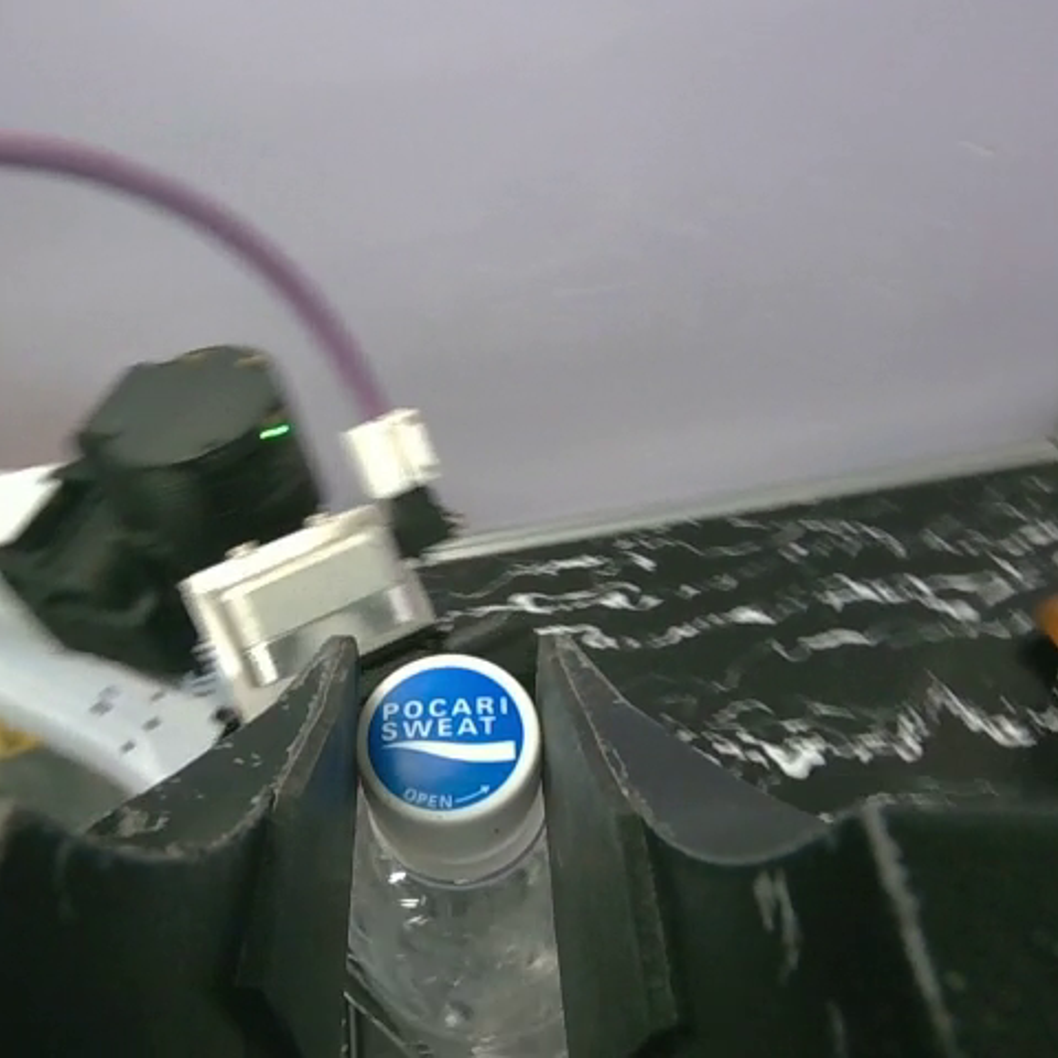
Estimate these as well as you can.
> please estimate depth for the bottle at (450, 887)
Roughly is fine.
14 centimeters
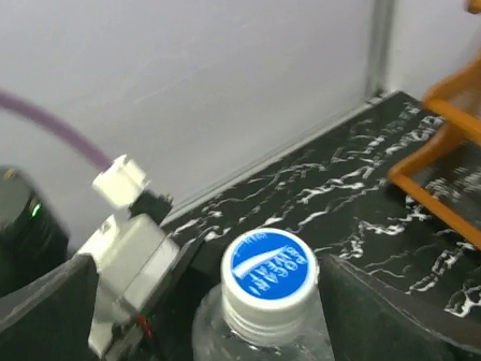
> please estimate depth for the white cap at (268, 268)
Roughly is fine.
13 centimeters
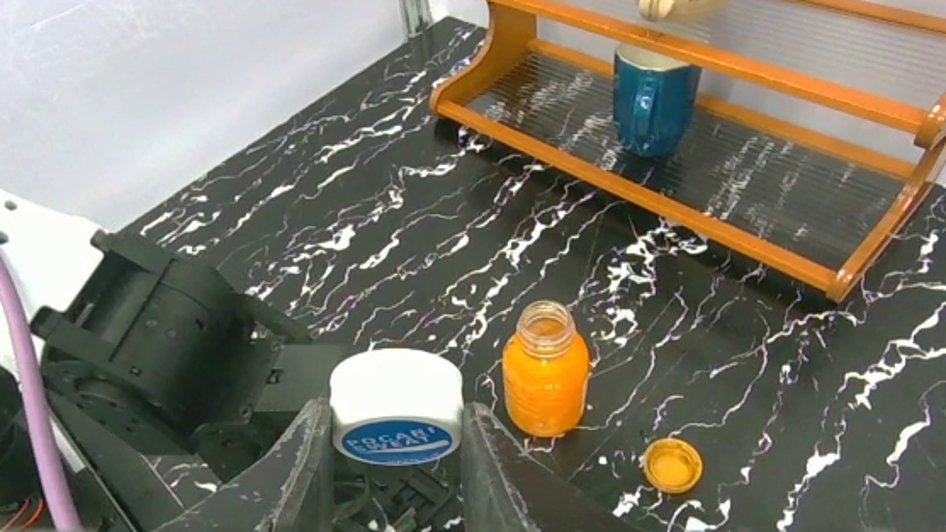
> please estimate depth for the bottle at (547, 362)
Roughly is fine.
47 centimeters
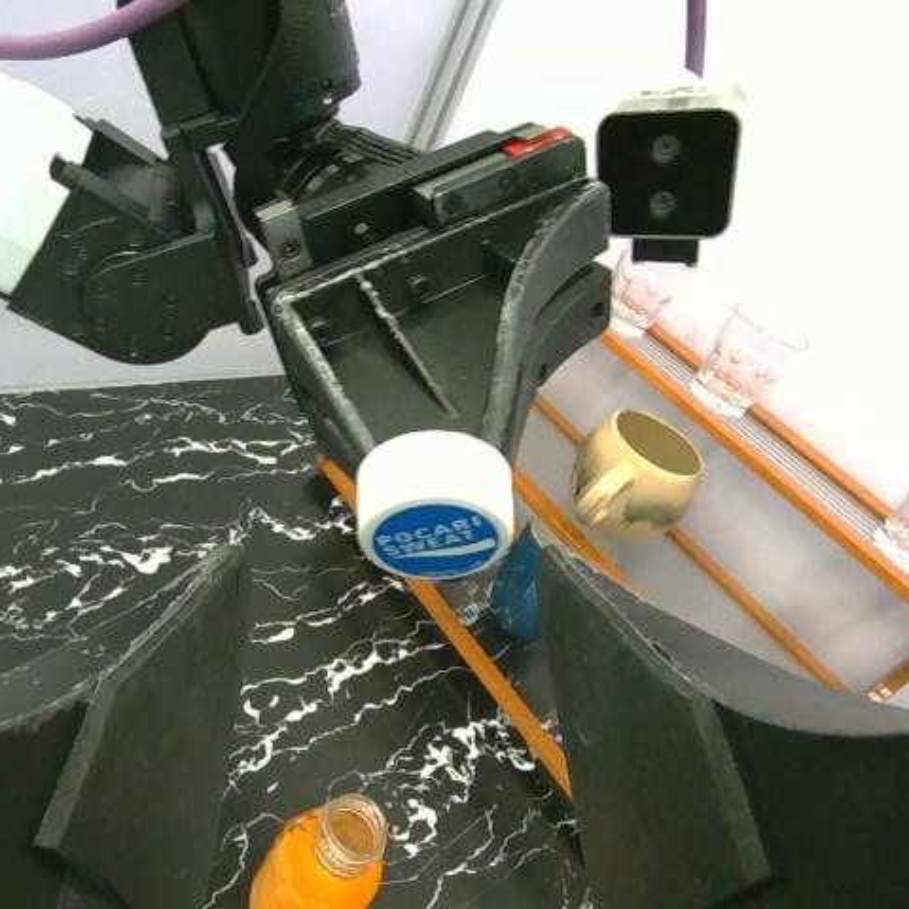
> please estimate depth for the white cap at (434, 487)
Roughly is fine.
13 centimeters
